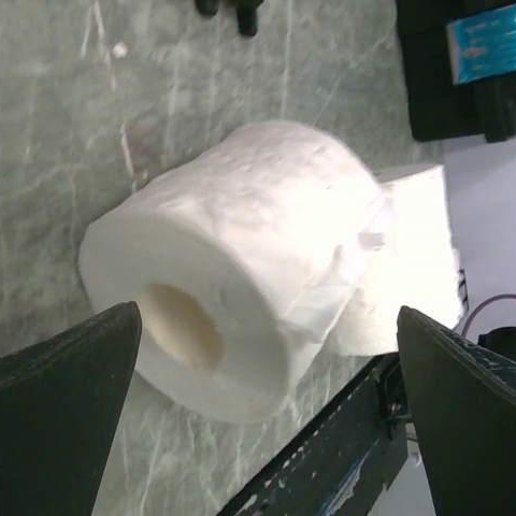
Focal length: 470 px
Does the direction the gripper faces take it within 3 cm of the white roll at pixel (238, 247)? yes
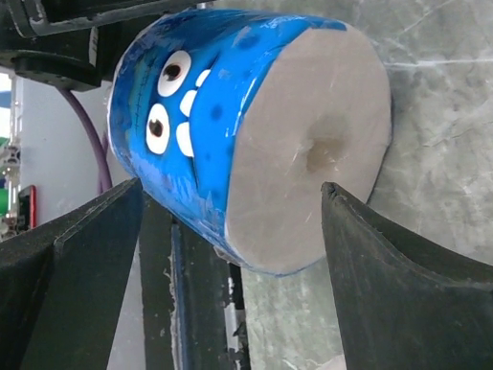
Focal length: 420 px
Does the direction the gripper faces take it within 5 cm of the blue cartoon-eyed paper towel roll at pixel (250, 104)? yes
